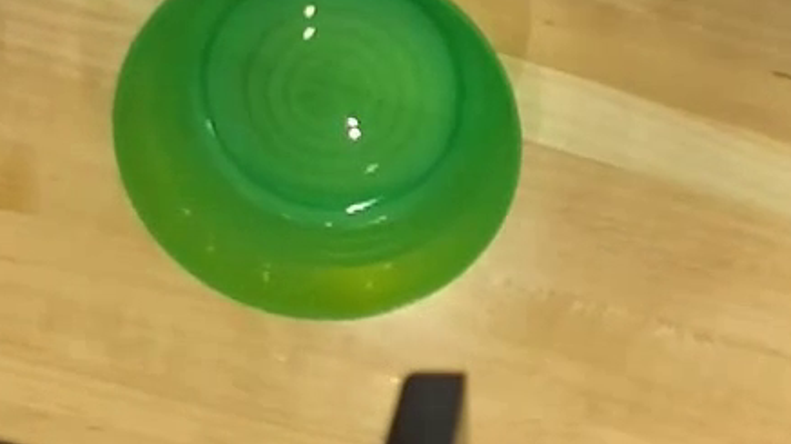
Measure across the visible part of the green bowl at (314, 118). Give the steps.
Real size: about 12.0 cm
Edges: (113, 134), (519, 134)
Apparent size = 519 - 113 = 406 px
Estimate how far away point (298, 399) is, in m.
0.495
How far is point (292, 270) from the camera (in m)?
0.437
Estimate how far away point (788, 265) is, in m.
0.480
